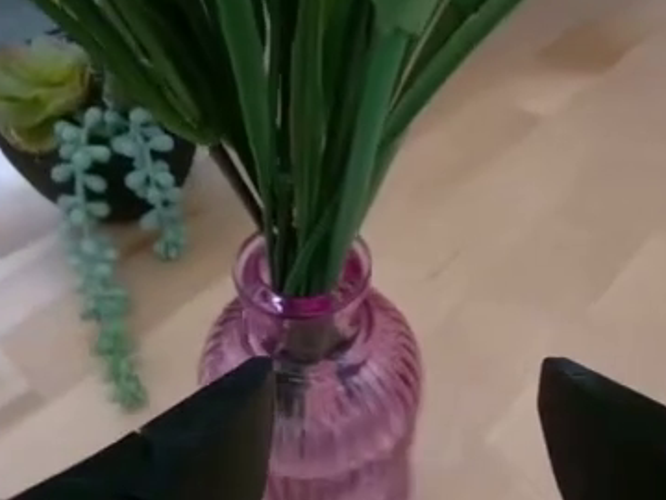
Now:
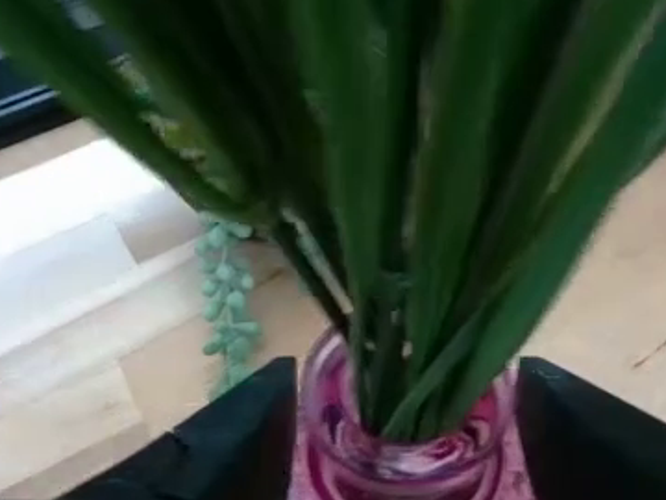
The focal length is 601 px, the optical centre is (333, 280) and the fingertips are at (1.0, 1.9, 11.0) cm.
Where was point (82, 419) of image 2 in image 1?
out of view
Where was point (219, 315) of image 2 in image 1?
[89, 287]
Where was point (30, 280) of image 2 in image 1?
out of view
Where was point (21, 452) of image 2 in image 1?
out of view
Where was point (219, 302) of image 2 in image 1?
[87, 276]
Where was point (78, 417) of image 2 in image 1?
out of view
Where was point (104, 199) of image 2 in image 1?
out of view
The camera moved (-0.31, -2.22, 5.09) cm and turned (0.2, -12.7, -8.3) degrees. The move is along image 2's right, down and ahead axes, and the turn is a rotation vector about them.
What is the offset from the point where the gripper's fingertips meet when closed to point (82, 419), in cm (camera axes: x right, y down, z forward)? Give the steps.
In image 1: out of view, so can't triangulate
Depth by eye ≈ 23.2 cm
Right of the camera = (x - centre x) · depth / focal length = (82 - 333) · 23.2 / 601 = -9.7 cm
Down from the camera = (y - centre y) · depth / focal length = (419 - 280) · 23.2 / 601 = 5.4 cm
Offset = (right, down, depth) - fingertips = (-9.7, 5.4, 23.2) - (1.0, 1.9, 11.0) = (-10.7, 3.5, 12.2) cm
If I closed now, would that point be between the fingertips? no
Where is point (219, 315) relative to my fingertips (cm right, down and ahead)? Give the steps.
In image 1: (89, 287)
Lens distortion: small
With the camera's turn undone = (89, 287) rotated by (-0.2, 12.7, 8.3) degrees = (234, 265)
Parallax in y = 265 - 315 = -50 px
Pixels from centre = 265 - 280 = -15 px
Depth = (focal length · move down - pixels from centre · move ahead) / parallax = (601 · (-2.22) - (-15) · 5.09) / (-50) = (-1334.22 - (-76.35)) / (-50) = -1257.87 / (-50) = 25.2 cm
Right of the camera = (x - centre x) · depth / focal length = (219 - 333) · 25.2 / 601 = -4.8 cm
Down from the camera = (y - centre y) · depth / focal length = (315 - 280) · 25.2 / 601 = 1.5 cm
Offset = (right, down, depth) - fingertips = (-4.8, 1.5, 25.2) - (1.0, 1.9, 11.0) = (-5.8, -0.4, 14.2) cm
If I closed now, would that point be between the fingertips? no
